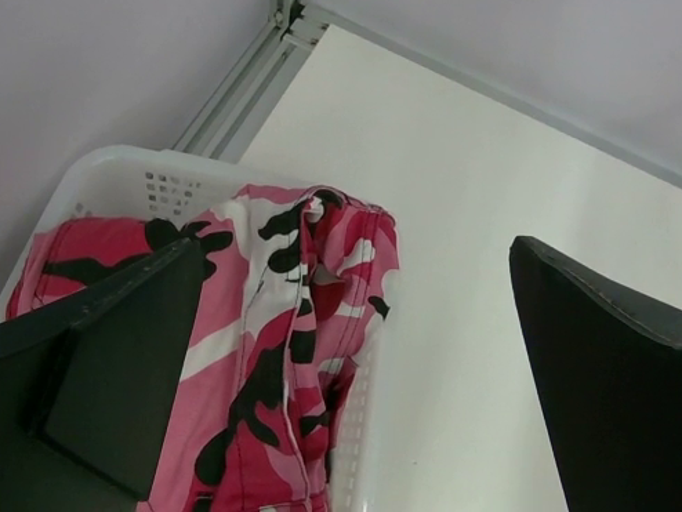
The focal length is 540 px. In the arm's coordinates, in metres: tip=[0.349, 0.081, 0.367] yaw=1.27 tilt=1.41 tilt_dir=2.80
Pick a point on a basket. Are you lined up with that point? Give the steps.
Basket: pixel (109, 166)
Going straight down, the gripper lands at: (292, 389)
Error right in the image ≈ -0.151 m
Error up in the image ≈ 0.163 m
Image right, in the arm's axes = (cos(yaw), sin(yaw)) = (cos(1.27), sin(1.27)) = (0.296, 0.955)
Image up, in the arm's axes = (-sin(yaw), cos(yaw)) = (-0.955, 0.296)
Move = error right × image right + error up × image up = -0.151 × (0.296, 0.955) + 0.163 × (-0.955, 0.296) = (-0.200, -0.096) m
Goal = tip + move = (0.349, 0.081) + (-0.200, -0.096) = (0.149, -0.015) m
Distance to move = √((-0.200)² + (-0.096)²) = 0.222 m
Lined up (within 0.02 m)? 0.222 ≥ 0.02, so no
